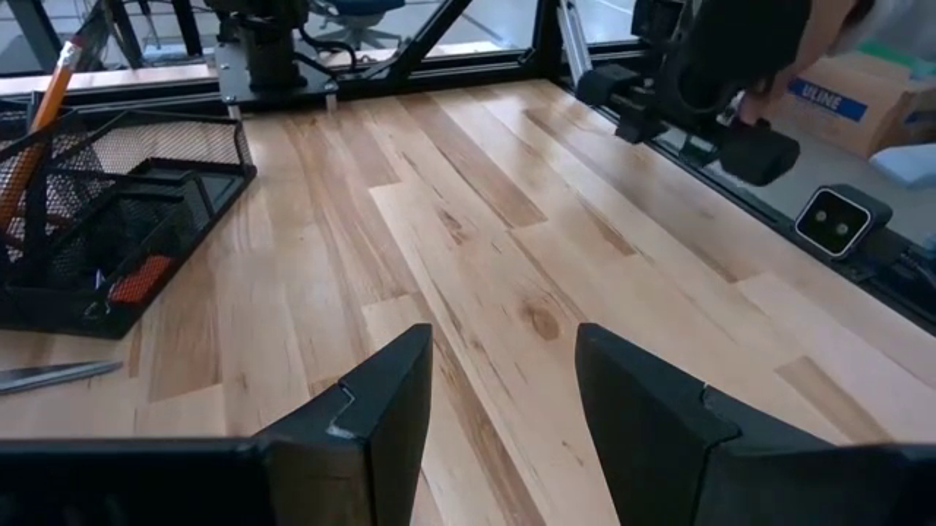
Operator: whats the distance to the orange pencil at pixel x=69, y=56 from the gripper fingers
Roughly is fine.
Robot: The gap is 34 centimeters.
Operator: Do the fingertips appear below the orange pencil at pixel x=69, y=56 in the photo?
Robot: Yes.
